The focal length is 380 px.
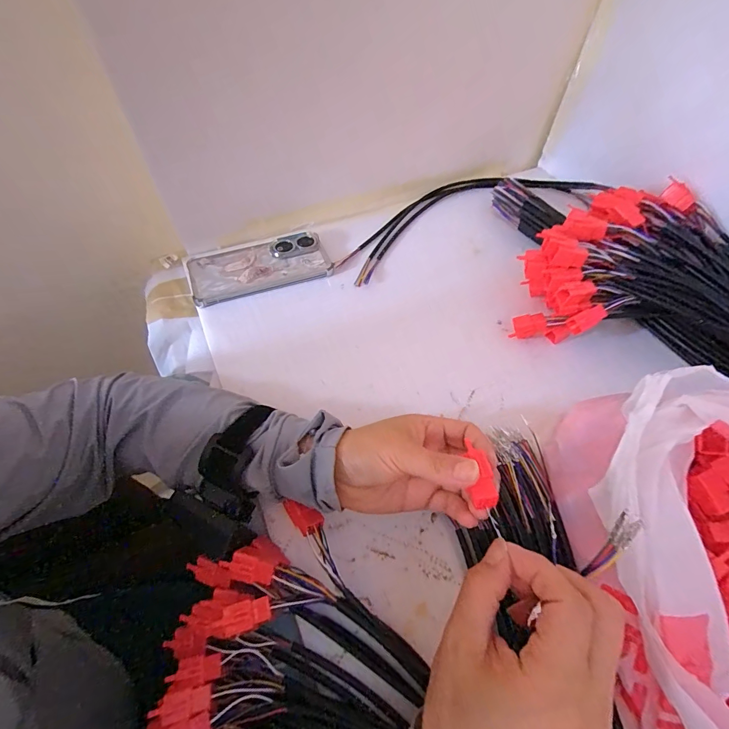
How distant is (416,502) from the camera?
27.6 cm

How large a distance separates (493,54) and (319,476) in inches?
19.25

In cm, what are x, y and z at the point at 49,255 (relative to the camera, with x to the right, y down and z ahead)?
(-39.8, -13.8, 45.7)

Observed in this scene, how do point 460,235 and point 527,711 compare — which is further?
point 460,235

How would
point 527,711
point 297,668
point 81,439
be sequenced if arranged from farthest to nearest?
point 81,439, point 297,668, point 527,711

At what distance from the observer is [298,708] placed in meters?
0.24

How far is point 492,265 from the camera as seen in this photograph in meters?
0.49

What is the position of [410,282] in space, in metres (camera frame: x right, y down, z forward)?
(0.056, -0.102, 0.470)

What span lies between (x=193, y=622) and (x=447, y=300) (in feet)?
1.29

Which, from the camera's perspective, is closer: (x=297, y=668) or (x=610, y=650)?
(x=610, y=650)

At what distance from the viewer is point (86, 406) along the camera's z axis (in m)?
0.29

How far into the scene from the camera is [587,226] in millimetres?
410

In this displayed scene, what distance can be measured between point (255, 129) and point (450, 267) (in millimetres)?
272

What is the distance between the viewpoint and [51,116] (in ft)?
1.06

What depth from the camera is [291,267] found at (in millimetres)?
446

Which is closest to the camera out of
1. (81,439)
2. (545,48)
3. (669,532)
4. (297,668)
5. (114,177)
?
(669,532)

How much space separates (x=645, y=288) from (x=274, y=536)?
0.41 metres

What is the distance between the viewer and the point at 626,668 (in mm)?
244

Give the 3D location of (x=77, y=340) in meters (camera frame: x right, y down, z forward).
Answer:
(-0.442, -0.037, 0.560)

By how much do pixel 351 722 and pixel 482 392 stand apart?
270mm

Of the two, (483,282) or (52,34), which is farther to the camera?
(483,282)

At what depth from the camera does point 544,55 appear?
0.46 meters

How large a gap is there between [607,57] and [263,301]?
1.749 feet
